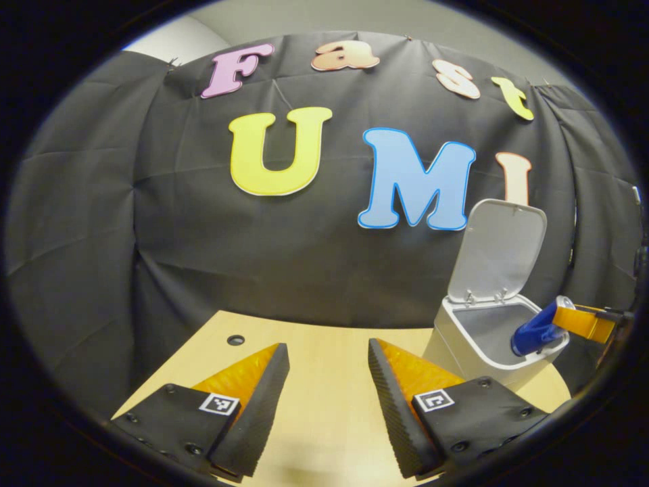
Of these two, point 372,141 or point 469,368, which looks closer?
point 469,368

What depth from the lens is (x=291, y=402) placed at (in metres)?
0.398

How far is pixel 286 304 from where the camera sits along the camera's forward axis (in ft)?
2.442

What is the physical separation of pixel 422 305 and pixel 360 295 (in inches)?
9.68

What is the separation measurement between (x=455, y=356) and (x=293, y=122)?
0.809 metres

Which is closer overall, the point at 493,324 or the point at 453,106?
the point at 493,324

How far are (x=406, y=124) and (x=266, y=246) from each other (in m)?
0.656

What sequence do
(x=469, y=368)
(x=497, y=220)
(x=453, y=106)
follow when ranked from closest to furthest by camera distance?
(x=469, y=368)
(x=497, y=220)
(x=453, y=106)

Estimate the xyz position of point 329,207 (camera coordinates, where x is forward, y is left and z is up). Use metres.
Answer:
(0.657, -0.015, 0.124)

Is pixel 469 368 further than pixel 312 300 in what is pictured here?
No

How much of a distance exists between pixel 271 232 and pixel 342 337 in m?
0.484

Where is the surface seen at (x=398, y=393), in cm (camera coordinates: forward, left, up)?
(7.5, -3.6, -8.2)

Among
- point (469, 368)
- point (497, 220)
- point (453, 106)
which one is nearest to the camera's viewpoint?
point (469, 368)

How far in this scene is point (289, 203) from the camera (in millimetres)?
661

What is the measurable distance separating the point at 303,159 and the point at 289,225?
243 millimetres

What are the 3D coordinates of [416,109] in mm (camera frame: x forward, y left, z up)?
(553, -309, 520)

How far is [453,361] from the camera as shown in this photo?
25.1cm

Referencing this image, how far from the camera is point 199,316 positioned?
78.6 centimetres

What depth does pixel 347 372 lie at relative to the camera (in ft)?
1.722

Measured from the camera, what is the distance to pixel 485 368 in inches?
6.85

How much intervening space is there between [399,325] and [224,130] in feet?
3.421

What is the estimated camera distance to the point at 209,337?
0.616 meters

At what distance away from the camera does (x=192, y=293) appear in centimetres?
76.2
